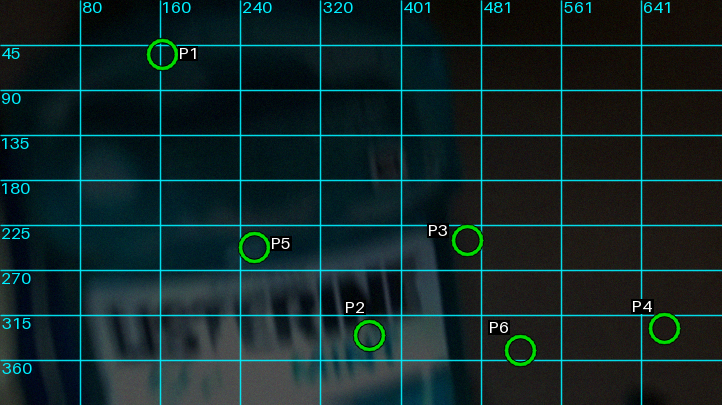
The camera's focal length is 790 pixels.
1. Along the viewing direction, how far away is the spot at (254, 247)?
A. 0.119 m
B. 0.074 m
A
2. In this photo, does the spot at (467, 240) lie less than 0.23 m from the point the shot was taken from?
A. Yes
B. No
A
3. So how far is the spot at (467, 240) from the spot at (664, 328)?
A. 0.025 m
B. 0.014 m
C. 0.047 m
C
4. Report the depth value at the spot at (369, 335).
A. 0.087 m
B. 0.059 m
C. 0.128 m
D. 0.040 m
C
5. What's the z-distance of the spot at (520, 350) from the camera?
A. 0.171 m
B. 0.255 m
A
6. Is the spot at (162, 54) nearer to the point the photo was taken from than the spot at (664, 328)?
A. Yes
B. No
A
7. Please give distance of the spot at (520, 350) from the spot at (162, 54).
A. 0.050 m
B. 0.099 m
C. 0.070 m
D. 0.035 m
B
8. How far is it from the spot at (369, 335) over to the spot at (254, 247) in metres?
0.024 m.
